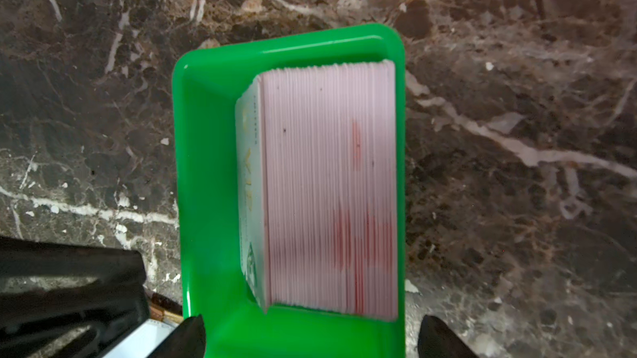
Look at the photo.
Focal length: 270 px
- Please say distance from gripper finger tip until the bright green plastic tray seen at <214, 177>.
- 7.8 centimeters.
